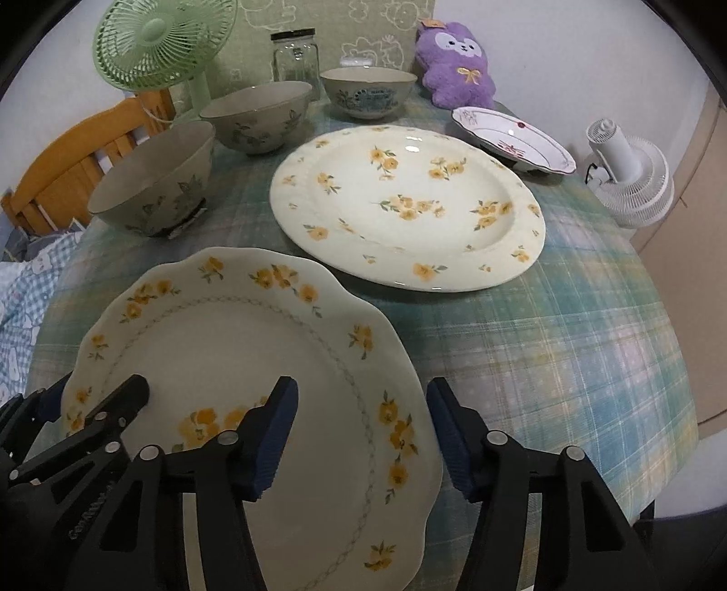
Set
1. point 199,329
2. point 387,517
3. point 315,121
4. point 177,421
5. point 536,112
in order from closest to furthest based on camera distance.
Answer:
point 387,517, point 177,421, point 199,329, point 315,121, point 536,112

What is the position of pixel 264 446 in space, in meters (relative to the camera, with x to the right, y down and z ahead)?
(-0.029, 0.041, 0.074)

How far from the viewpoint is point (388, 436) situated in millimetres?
107

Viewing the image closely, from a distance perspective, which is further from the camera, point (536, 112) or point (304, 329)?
point (536, 112)

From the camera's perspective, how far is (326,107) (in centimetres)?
34.8

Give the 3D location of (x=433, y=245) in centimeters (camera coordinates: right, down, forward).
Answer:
(4.9, -4.5, 18.4)

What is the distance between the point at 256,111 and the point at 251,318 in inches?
7.46

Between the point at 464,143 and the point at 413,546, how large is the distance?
1.003ft

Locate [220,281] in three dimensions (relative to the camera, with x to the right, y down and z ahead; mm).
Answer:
(-82, -17, 147)

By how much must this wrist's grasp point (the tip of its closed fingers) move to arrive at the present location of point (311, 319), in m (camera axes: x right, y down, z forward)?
(-0.027, -0.032, 0.010)

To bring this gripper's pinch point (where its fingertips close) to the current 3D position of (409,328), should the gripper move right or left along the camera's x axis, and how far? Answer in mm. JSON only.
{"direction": "right", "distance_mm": 27}

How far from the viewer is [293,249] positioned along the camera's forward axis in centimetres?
19.1

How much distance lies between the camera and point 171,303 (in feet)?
0.47

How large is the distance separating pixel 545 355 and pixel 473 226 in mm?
108

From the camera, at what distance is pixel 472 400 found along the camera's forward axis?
0.459 feet

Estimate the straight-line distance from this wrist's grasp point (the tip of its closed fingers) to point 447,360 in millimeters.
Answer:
53

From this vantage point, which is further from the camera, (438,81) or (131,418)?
(438,81)

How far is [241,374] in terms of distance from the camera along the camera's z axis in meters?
0.14

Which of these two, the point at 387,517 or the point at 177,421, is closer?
the point at 387,517

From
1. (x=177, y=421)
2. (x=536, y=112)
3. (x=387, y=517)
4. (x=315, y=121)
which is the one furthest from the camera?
(x=536, y=112)

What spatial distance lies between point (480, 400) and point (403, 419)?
6.1 centimetres

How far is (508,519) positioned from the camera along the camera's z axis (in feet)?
0.14

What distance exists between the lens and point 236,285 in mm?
148

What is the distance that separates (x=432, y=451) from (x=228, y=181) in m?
0.29

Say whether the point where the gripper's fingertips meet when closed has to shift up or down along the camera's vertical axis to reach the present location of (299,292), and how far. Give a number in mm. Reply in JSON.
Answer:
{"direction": "up", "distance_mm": 46}

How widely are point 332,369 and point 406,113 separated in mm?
393

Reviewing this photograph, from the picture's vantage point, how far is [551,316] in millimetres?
167
